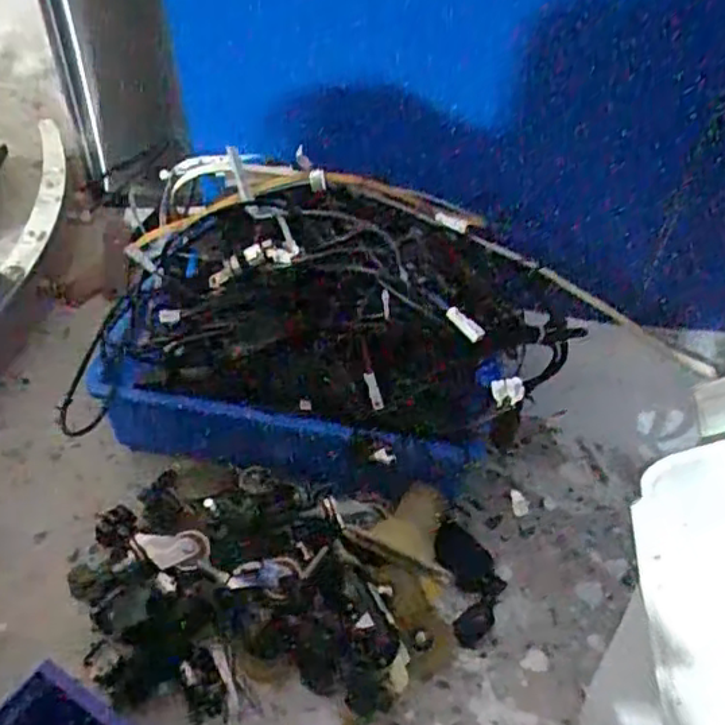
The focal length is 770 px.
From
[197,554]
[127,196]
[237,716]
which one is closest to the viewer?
[237,716]

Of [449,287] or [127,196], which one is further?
[127,196]

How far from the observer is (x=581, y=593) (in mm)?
557

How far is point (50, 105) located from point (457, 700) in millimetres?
757

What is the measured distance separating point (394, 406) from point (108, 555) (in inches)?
8.89

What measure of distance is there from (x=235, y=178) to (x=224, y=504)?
0.235 meters

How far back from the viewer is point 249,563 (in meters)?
0.524

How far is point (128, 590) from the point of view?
522 mm

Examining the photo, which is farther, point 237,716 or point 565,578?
point 565,578

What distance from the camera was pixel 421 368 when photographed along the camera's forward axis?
527 mm

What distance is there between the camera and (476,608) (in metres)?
0.532

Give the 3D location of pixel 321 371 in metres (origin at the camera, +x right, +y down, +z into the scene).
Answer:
(-0.028, 0.006, 0.534)

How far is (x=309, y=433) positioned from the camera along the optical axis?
0.546m

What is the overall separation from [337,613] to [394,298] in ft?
0.700

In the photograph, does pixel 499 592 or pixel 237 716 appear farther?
pixel 499 592

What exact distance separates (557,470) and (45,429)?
0.407 m

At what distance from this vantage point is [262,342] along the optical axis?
0.536m

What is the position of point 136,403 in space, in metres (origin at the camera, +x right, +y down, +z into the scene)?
(-0.160, 0.029, 0.549)

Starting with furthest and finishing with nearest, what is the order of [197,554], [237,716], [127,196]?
[127,196], [197,554], [237,716]

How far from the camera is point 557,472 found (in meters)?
0.618

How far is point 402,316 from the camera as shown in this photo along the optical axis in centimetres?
51.8

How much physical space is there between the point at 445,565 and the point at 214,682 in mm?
171

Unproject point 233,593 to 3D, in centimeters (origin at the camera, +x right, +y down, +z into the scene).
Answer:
(-8.6, 15.4, 51.7)
